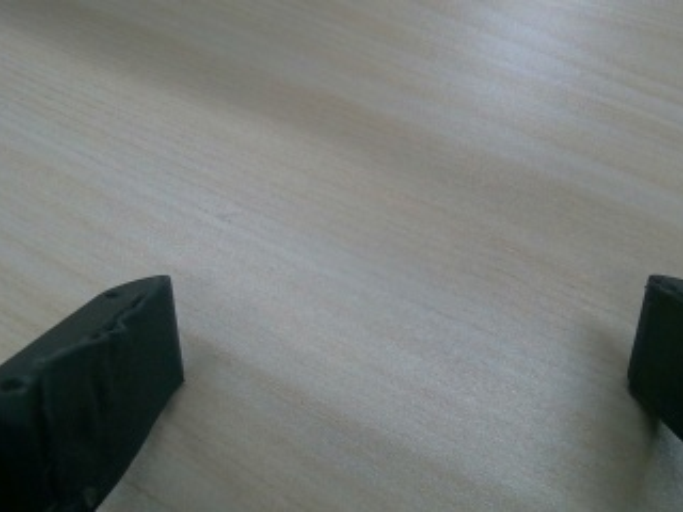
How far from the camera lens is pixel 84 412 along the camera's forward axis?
63 mm

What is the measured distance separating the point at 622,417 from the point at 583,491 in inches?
0.71

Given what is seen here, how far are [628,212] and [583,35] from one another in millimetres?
66

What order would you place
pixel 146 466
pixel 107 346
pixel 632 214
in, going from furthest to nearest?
pixel 632 214, pixel 146 466, pixel 107 346

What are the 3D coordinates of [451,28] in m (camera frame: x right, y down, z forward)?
(0.036, -0.073, 0.148)

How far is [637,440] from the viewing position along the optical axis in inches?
3.70

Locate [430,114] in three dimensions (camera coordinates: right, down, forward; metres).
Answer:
(0.026, -0.041, 0.133)

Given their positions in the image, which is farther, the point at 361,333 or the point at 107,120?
the point at 107,120

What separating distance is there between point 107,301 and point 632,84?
151 mm

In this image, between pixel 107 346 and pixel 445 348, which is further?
pixel 445 348

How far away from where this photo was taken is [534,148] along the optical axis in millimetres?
127

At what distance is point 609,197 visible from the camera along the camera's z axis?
11.9 centimetres

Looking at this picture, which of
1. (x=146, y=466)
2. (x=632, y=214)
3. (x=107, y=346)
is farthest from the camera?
(x=632, y=214)

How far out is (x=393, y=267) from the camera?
113 millimetres

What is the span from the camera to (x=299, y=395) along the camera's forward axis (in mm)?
101

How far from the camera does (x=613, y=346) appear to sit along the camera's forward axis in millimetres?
102

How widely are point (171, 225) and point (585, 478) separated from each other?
0.11 meters

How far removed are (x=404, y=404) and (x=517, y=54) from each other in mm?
112

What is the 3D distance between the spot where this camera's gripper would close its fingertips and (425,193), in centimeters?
2.6

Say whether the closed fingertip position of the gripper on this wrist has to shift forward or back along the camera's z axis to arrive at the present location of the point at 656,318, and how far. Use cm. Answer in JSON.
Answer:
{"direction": "back", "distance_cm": 3.7}

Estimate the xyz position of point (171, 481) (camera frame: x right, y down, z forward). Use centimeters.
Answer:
(-3.4, 4.5, 9.5)

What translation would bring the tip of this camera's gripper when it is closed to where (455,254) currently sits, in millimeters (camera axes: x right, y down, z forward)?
(15, -7, 2)

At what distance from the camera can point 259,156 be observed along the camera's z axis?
12.8 cm

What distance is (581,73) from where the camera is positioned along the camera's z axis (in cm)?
13.8

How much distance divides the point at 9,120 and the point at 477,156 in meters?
0.13

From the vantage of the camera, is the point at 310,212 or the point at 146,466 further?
the point at 310,212

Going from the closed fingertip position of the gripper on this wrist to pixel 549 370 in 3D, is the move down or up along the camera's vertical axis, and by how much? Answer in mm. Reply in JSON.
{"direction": "down", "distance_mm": 19}
